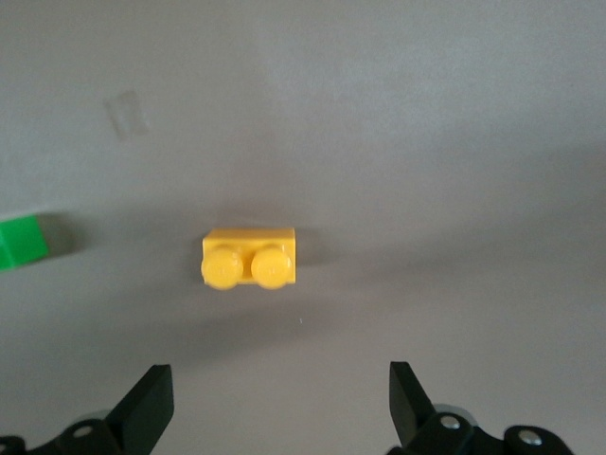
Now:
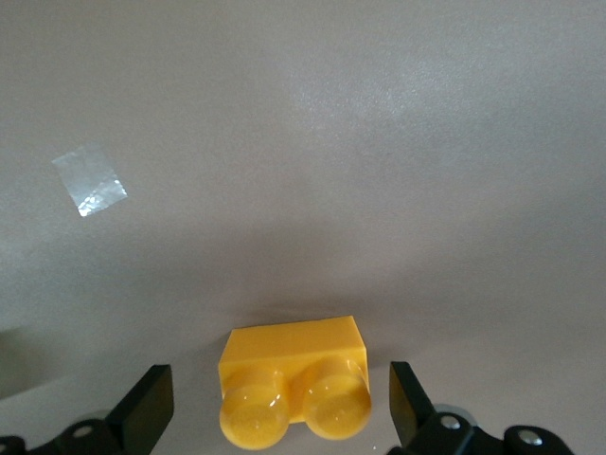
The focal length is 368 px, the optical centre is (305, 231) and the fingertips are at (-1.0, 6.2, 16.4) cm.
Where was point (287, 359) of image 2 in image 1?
[245, 243]
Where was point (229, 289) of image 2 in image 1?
[214, 200]
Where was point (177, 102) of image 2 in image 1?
[191, 71]
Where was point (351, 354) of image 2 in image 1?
[286, 242]
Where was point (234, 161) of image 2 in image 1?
[225, 115]
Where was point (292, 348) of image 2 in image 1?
[249, 237]
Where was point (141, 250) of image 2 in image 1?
[157, 167]
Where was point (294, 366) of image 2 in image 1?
[250, 246]
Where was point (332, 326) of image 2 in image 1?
[279, 231]
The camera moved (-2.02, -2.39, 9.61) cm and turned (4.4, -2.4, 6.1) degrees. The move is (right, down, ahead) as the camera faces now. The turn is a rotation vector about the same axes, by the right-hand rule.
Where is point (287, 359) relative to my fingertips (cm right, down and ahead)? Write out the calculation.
Match in image 1: (245, 243)
Lens distortion: small
Corrected for the turn = (245, 243) rotated by (-4.4, 2.4, -6.1) degrees = (264, 277)
Disparity in y = 277 − 359 = -82 px
Pixels from centre = 277 − 231 = 46 px
Depth = (focal length × move down − pixels from centre × move ahead) / disparity = (368 × (-2.39) − 46 × 9.61) / (-82) = (-879.52 − 442.06) / (-82) = -1321.58 / (-82) = 16.1 cm
Right of the camera = (x − centre x) × depth / focal length = (287 − 305) × 16.1 / 368 = -0.8 cm
Down from the camera = (y − centre y) × depth / focal length = (359 − 231) × 16.1 / 368 = 5.6 cm
From the fingertips = (right, down, depth) − fingertips = (-0.8, 5.6, 16.1) − (-1.0, 6.2, 16.4) = (0.2, -0.6, -0.3) cm
Would the fingertips close on that exact spot? yes
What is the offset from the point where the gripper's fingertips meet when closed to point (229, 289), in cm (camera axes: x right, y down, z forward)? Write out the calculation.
Match in image 1: (214, 200)
Lens distortion: small
Corrected for the turn = (214, 200) rotated by (-4.4, 2.4, -6.1) degrees = (229, 237)
Disparity in y = 237 − 289 = -52 px
Pixels from centre = 237 − 231 = 6 px
Depth = (focal length × move down − pixels from centre × move ahead) / disparity = (368 × (-2.39) − 6 × 9.61) / (-52) = (-879.52 − 57.66) / (-52) = -937.18 / (-52) = 18.0 cm
Right of the camera = (x − centre x) × depth / focal length = (229 − 305) × 18.0 / 368 = -3.7 cm
Down from the camera = (y − centre y) × depth / focal length = (289 − 231) × 18.0 / 368 = 2.8 cm
From the fingertips = (right, down, depth) − fingertips = (-3.7, 2.8, 18.0) − (-1.0, 6.2, 16.4) = (-2.7, -3.4, 1.6) cm
Would the fingertips close on that exact spot? no
